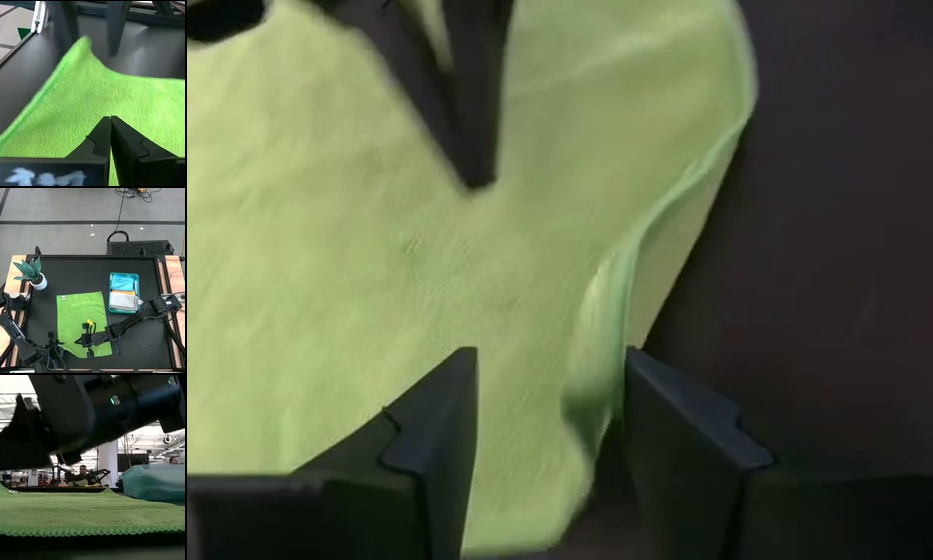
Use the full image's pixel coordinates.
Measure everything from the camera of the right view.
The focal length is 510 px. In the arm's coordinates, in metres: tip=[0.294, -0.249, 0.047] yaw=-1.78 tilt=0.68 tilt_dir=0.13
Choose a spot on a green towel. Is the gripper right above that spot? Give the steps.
Green towel: at (313, 250)
Where the gripper would land: (579, 390)
Error right in the picture ≈ -0.107 m
Error up in the picture ≈ 0.059 m
Picture right, in the arm's axes = (cos(yaw), sin(yaw)) = (cos(-1.78), sin(-1.78)) = (-0.208, -0.978)
Picture up, in the arm's axes = (-sin(yaw), cos(yaw)) = (0.978, -0.208)
Move = error right × picture right + error up × picture up = -0.107 × (-0.208, -0.978) + 0.059 × (0.978, -0.208) = (0.080, 0.092) m
Goal = tip + move = (0.294, -0.249) + (0.080, 0.092) = (0.374, -0.157) m
Length of the move = √(0.080² + 0.092²) = 0.122 m
Lined up (within 0.02 m)? 0.122 ≥ 0.02, so no
